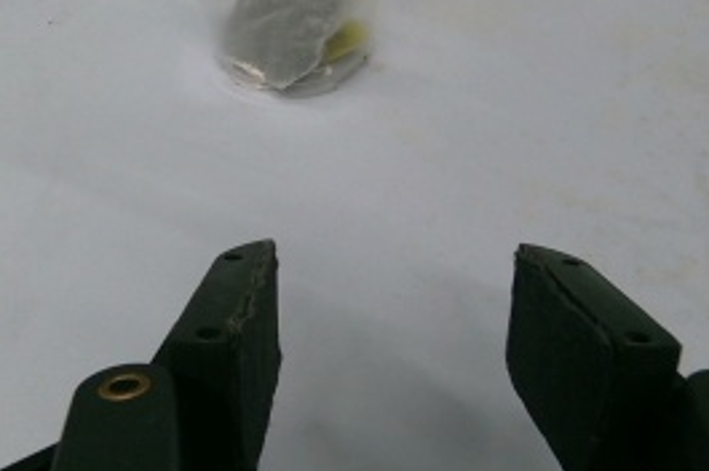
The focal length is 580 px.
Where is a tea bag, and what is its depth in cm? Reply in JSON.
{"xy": [298, 28], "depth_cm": 16.1}
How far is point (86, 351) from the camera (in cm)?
12.8
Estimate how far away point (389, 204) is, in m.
0.151
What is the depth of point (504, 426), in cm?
11.9
